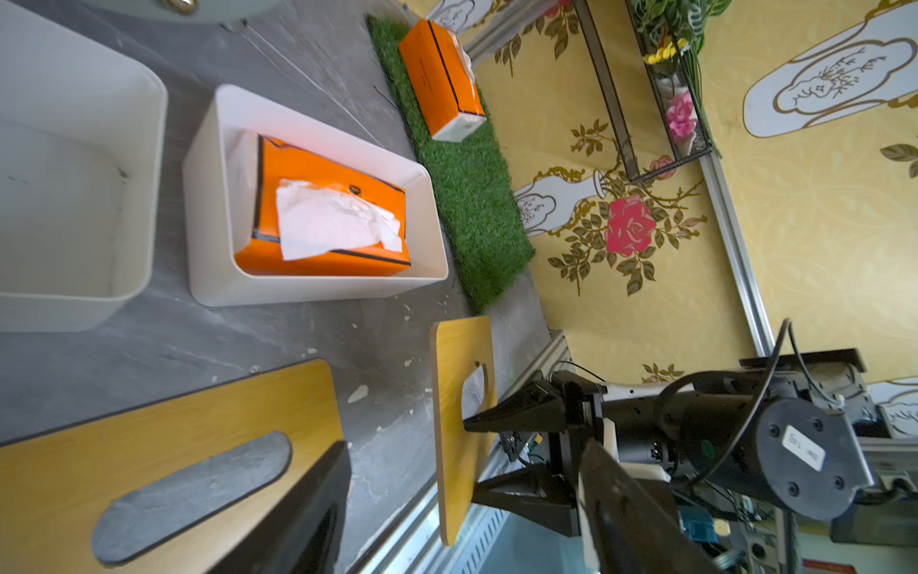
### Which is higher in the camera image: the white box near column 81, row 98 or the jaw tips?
the white box near column 81, row 98

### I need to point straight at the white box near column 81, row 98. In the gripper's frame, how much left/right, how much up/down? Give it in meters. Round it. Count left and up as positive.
[0.23, 0.09]

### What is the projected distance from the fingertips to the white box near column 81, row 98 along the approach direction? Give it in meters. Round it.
0.15

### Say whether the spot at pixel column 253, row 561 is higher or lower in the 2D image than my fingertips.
lower

